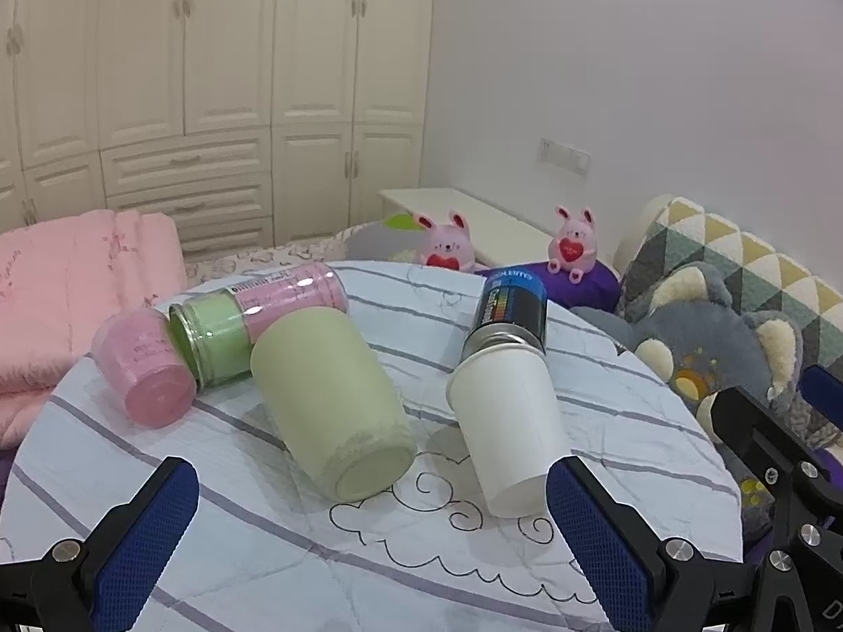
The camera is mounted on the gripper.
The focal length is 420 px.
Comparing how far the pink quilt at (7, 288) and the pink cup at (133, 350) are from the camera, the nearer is the pink cup.
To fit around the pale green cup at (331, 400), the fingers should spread 0.070 meters.
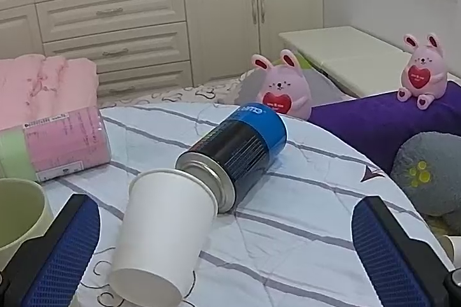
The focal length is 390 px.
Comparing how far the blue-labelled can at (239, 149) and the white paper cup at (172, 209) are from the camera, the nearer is the white paper cup.
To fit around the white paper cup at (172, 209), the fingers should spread 0.058 meters.
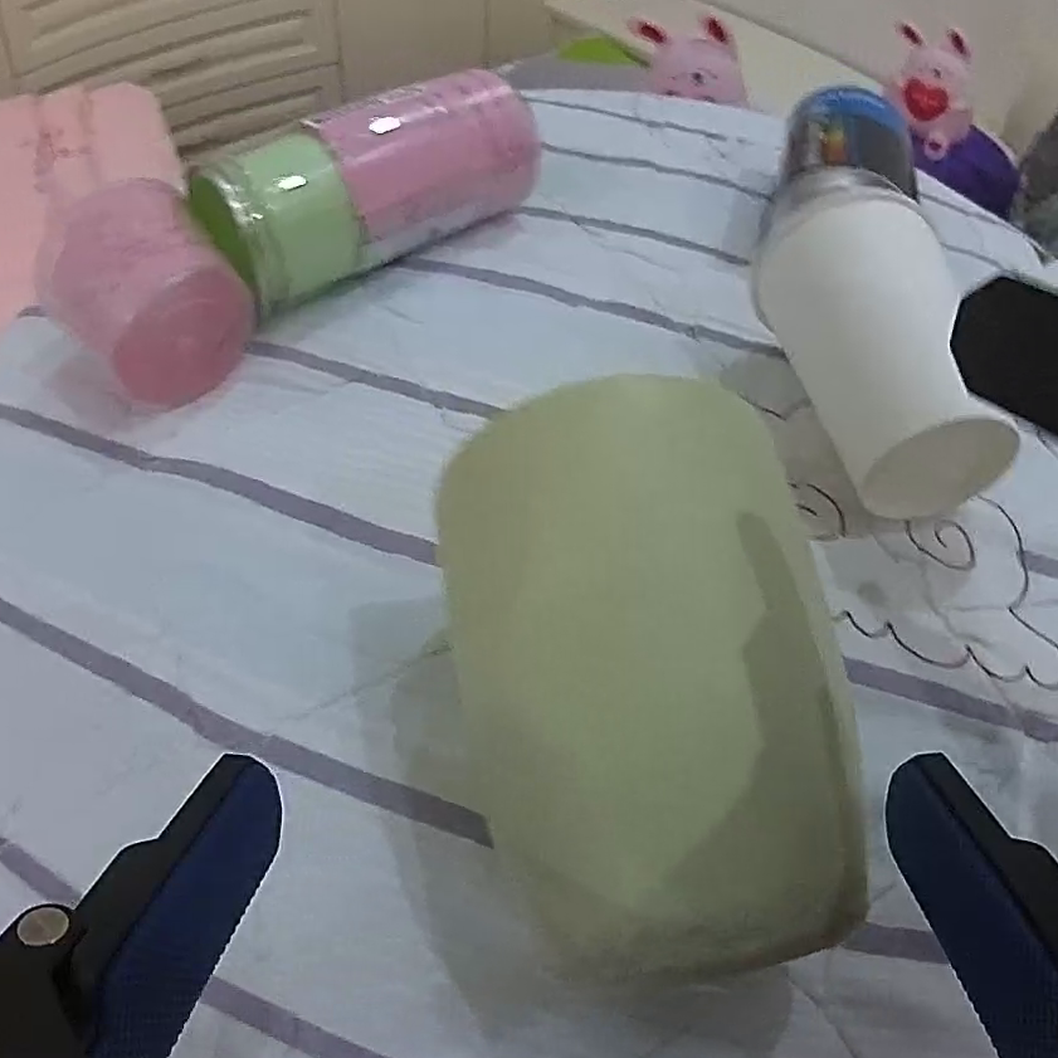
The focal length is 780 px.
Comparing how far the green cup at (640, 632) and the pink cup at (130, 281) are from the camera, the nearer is the green cup.
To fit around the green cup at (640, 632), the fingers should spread 0.067 meters.
